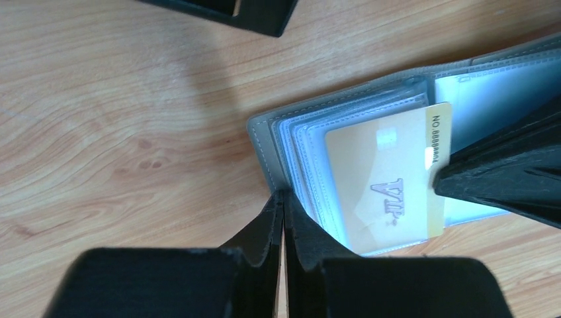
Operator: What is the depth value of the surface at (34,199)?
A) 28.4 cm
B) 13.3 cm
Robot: B
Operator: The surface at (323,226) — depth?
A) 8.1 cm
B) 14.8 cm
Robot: B
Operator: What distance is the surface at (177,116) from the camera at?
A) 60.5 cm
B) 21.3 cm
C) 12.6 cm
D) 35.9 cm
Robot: C
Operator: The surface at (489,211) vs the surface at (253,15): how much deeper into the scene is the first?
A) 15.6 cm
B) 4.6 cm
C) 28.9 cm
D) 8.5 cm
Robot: D
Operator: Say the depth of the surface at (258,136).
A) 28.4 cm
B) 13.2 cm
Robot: B
